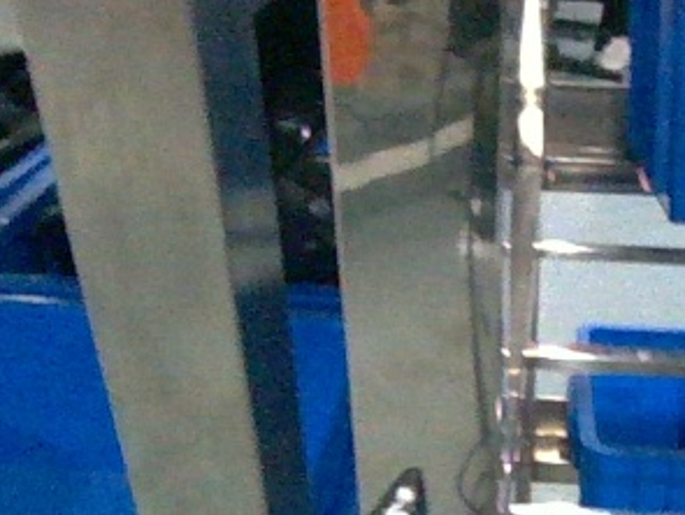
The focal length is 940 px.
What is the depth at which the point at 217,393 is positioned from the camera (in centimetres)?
25.2

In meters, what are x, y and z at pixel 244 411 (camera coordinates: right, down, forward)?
(-0.025, 0.041, 0.255)

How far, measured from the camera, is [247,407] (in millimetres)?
254

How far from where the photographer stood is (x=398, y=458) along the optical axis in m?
0.239

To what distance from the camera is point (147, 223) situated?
0.753ft

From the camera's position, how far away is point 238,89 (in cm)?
21.1

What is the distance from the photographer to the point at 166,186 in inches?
8.81

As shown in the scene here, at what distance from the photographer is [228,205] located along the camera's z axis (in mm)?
222

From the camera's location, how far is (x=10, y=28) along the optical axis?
0.203m

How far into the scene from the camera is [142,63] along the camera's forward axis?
0.199 metres
